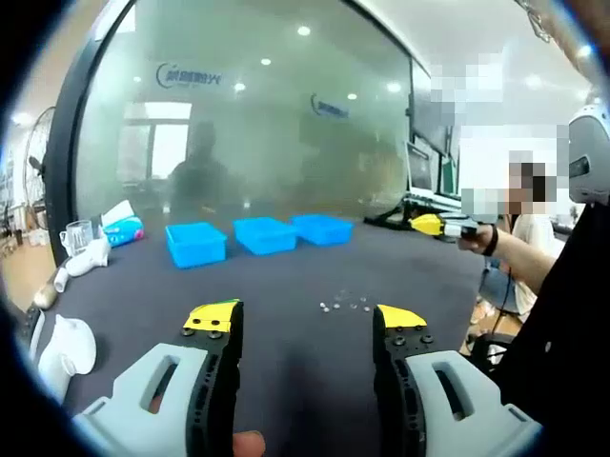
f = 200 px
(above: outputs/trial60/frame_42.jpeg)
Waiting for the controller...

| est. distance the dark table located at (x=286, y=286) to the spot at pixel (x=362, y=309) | 13.1 centimeters |
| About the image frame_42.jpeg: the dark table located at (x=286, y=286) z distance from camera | 32.5 centimeters |
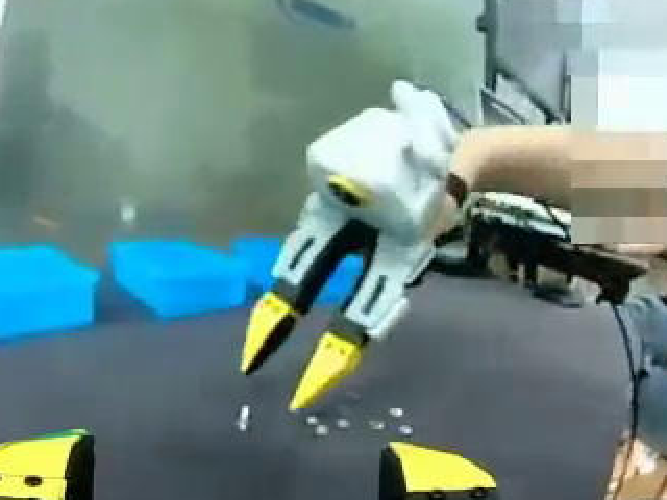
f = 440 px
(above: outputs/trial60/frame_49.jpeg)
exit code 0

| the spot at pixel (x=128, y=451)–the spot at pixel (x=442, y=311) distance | 47.3 centimeters |
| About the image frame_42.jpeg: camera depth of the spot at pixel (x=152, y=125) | 42.9 centimeters |
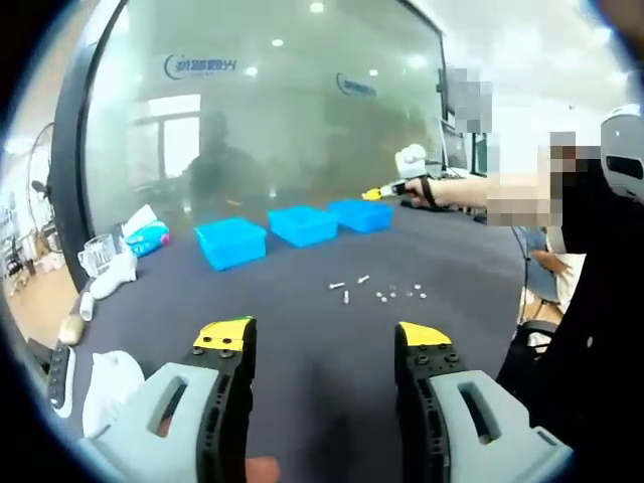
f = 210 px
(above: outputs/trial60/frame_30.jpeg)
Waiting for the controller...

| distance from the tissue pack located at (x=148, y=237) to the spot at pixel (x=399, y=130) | 115.5 centimeters |
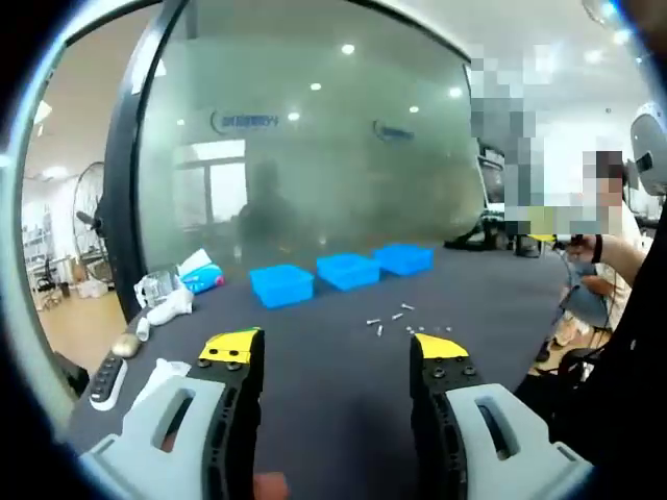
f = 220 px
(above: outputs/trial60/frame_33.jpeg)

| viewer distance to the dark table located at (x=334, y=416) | 16.7 centimeters |
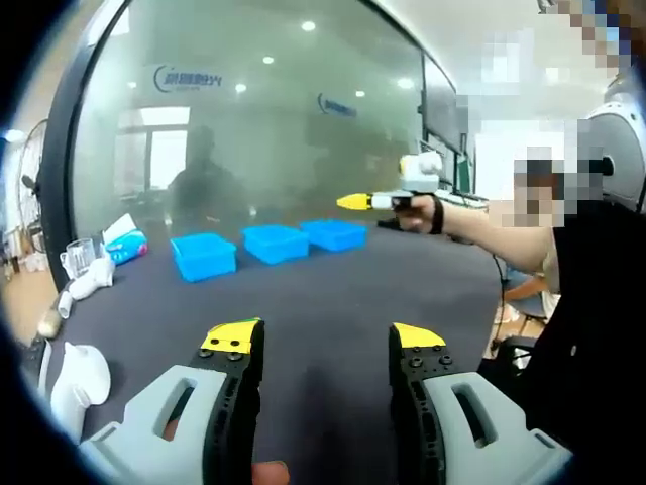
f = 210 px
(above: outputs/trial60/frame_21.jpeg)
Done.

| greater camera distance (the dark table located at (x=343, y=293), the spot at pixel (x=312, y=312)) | the dark table located at (x=343, y=293) |
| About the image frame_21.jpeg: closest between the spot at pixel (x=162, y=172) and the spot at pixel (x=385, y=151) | the spot at pixel (x=162, y=172) |
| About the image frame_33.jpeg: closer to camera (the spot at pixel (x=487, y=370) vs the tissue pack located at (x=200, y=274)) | the spot at pixel (x=487, y=370) |
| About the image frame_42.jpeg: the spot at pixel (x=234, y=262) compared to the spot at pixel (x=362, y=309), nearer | the spot at pixel (x=362, y=309) |
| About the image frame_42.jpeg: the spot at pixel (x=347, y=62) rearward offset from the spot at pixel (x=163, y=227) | 29.7 centimeters |
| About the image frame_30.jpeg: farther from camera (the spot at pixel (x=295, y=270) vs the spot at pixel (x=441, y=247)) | the spot at pixel (x=441, y=247) |
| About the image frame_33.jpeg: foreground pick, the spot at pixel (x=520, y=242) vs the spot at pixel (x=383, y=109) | the spot at pixel (x=520, y=242) |
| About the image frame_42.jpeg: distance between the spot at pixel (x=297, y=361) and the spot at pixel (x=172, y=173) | 62.1 centimeters |
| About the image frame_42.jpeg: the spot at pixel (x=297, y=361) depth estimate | 16.9 centimeters |
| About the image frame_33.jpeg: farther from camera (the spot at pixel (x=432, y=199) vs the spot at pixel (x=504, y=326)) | the spot at pixel (x=432, y=199) |
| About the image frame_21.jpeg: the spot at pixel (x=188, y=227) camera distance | 55.7 centimeters |
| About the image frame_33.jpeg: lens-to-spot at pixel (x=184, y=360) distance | 23.5 centimeters |
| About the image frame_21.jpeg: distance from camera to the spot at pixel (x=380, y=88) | 95.4 centimeters |
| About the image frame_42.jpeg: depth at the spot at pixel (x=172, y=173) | 51.6 centimeters |
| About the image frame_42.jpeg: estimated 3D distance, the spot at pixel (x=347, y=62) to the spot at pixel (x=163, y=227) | 114.9 centimeters |
